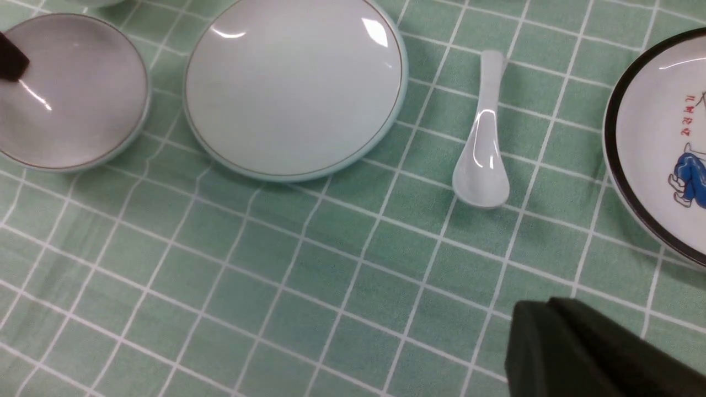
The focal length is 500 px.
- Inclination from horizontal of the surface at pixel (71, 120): 31 degrees
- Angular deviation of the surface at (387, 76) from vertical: 71 degrees
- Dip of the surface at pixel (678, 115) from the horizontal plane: 3 degrees
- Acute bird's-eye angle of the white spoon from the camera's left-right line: 86 degrees
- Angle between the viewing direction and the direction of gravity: 20 degrees
